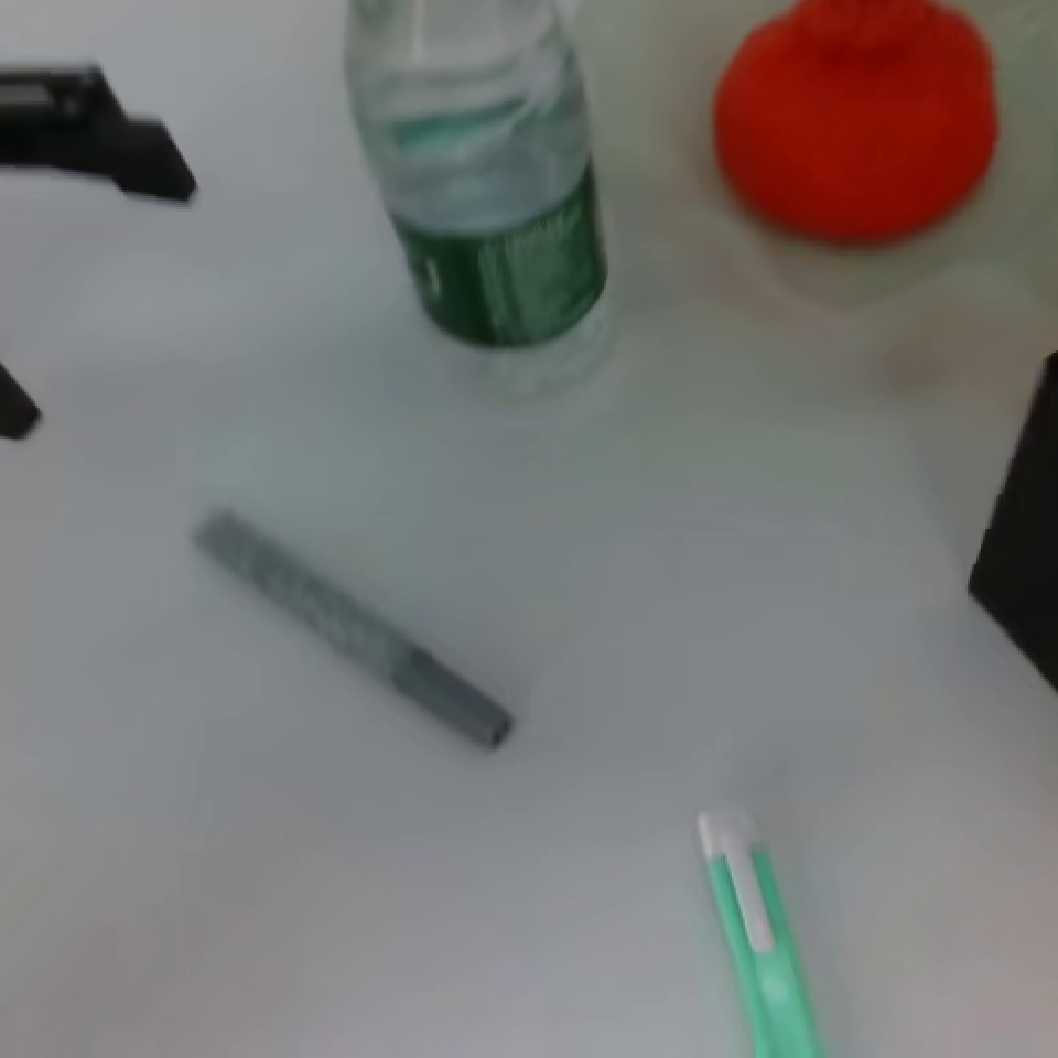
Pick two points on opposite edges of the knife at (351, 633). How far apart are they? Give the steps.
Actual size: about 1.4 cm
Endpoints: (338, 652), (369, 609)
Size in pixels = sqrt((369 - 338)^2 + (652 - 609)^2) = 53 px
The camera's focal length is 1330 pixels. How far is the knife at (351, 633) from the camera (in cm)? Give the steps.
Distance = focal length * actual size / size in pixels = 1330 * 1.4 / 53 = 35.1 cm
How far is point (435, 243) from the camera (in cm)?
35.1
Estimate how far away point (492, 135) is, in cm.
32.2
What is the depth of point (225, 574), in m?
0.394
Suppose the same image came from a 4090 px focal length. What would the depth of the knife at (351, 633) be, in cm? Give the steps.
Distance = focal length * actual size / size in pixels = 4090 * 1.4 / 53 = 108.0 cm
